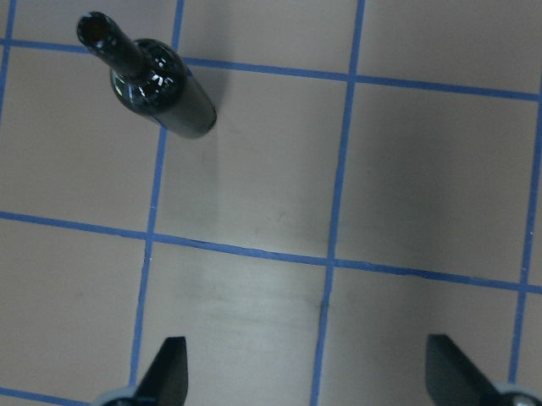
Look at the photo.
sideways move to the wine located at <153, 84> - left 11.9cm
forward reach from the fingertips to the wine located at <153, 84> - 20.6cm
